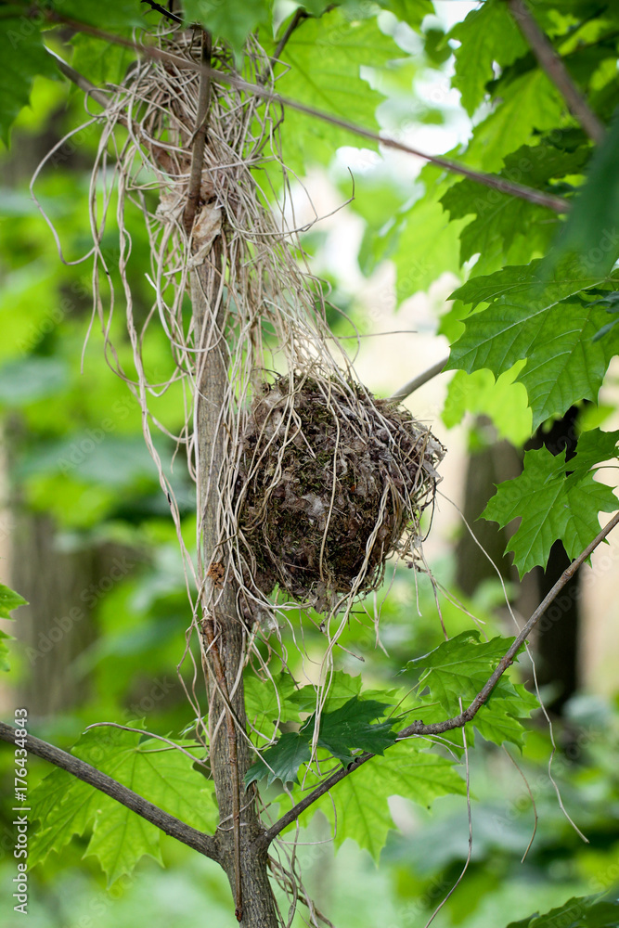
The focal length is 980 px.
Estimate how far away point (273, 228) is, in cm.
58.9
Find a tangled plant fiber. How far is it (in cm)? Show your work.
Position in the image: (280, 381)
Edges: (164, 29), (345, 613)
Size in pixels = √((345 - 164)² + (613 - 29)²) = 611 px
Physical size ≈ 35.6 cm
Depth = focal length · physical size / size in pixels = 980 · 35.6 / 611 = 57.1 cm
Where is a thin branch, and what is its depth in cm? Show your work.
Position in the image: (328, 118)
Edges: (45, 14), (569, 207)
Size in pixels = √((569 - 45)² + (207 - 14)²) = 558 px
Physical size ≈ 22.7 cm
Depth = focal length · physical size / size in pixels = 980 · 22.7 / 558 = 39.9 cm
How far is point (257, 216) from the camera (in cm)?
57.4
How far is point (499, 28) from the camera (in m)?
0.65
